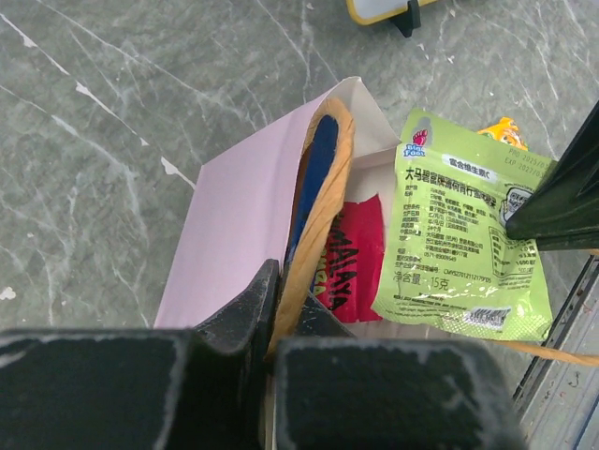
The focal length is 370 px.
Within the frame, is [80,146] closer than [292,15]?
Yes

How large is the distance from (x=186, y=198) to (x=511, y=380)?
1.256 feet

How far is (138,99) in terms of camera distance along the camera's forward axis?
0.38m

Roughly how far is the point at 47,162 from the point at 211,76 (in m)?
0.18

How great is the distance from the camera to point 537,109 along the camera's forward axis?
46.8cm

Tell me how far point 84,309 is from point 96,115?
0.19m

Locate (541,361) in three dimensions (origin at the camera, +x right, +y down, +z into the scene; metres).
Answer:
(0.263, 0.145, 0.393)

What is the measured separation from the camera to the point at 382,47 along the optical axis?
0.45 metres

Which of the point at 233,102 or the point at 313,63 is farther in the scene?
the point at 313,63

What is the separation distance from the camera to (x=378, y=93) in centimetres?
42.9

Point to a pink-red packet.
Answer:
(351,254)

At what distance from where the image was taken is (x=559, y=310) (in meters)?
0.41

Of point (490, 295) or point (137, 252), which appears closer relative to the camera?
point (490, 295)

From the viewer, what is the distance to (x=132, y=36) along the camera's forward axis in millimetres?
390

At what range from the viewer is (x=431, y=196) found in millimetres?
170

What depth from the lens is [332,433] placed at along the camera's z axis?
32mm

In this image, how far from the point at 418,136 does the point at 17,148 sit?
0.36 metres

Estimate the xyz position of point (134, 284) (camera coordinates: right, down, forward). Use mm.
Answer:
(-151, 52, 335)
